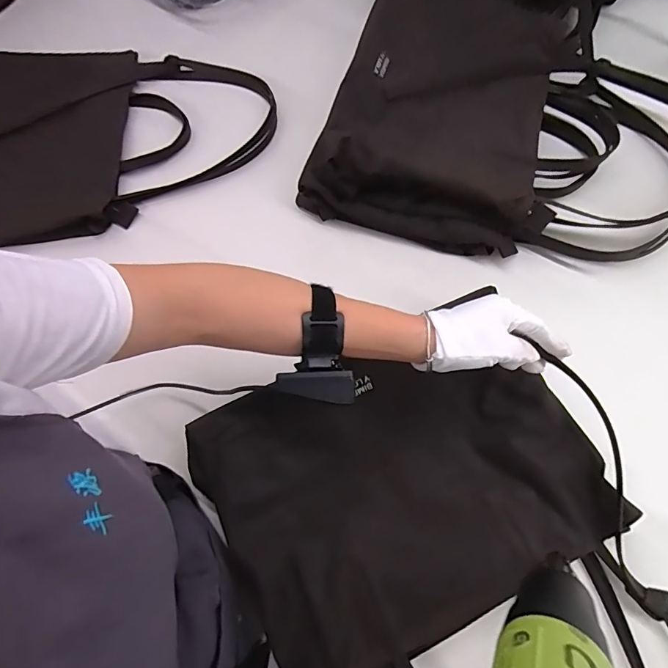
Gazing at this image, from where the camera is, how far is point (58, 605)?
21.3 cm

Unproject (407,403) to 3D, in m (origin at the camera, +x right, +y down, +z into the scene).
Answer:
(0.081, 0.076, 0.460)

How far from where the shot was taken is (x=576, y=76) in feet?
1.96

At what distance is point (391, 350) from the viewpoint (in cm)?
36.7

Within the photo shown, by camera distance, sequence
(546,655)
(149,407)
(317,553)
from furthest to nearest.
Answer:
(149,407) → (317,553) → (546,655)

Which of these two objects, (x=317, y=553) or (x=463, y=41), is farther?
(x=463, y=41)

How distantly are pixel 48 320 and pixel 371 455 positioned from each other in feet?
1.08

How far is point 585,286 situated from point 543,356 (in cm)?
19.1

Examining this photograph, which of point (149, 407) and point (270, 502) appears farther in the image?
point (149, 407)

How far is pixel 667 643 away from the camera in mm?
395

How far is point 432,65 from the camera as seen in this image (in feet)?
1.81

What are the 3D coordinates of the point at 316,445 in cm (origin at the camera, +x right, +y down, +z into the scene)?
(-1.8, 11.9, 45.5)

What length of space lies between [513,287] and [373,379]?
0.23m

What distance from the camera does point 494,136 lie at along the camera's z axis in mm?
549

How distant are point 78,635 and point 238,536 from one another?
22.1 centimetres

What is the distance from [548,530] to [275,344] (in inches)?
12.79

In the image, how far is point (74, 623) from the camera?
0.22 meters

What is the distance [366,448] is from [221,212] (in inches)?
15.65

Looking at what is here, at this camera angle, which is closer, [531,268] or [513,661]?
[513,661]

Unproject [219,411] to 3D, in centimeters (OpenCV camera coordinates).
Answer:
(-12.2, 8.3, 45.5)

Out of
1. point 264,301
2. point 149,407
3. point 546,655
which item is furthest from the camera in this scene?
point 149,407

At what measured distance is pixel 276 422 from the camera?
1.488ft

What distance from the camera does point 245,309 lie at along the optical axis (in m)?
0.34
